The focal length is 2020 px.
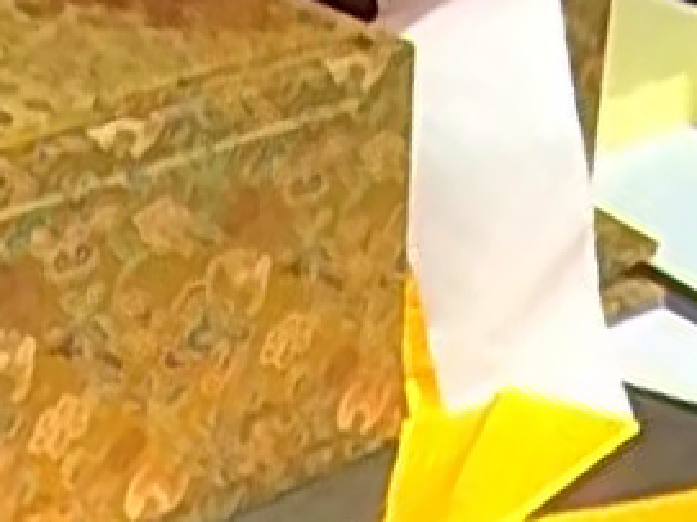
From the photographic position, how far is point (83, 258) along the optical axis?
0.640 m

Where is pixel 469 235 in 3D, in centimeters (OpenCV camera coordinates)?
(4.6, -1.0, 77.0)

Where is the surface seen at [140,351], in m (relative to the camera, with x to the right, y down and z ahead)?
(-0.069, 0.030, 0.670)

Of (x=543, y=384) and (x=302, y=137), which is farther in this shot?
(x=543, y=384)

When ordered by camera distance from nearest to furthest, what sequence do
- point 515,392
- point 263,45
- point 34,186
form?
point 34,186, point 263,45, point 515,392

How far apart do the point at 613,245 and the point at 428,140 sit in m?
0.117

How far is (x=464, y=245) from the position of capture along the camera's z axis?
0.770m

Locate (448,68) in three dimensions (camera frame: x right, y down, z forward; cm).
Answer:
(3.9, -7.5, 78.6)

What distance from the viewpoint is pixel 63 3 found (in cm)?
70.3

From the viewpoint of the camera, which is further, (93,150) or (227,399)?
(227,399)

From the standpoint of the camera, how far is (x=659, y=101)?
3.516ft

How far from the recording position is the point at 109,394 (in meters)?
0.668

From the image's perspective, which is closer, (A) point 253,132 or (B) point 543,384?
(A) point 253,132

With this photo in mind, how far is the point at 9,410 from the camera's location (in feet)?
2.102

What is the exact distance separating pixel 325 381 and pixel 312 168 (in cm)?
8.9

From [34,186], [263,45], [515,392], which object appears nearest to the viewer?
[34,186]

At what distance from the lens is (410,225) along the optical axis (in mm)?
747

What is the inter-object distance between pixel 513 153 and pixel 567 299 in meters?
0.062

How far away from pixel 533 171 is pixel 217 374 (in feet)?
0.491

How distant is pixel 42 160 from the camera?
2.025ft

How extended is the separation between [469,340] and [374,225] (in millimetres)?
77

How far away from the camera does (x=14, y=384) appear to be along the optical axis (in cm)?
63.8

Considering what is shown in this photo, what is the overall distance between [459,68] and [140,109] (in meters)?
0.177
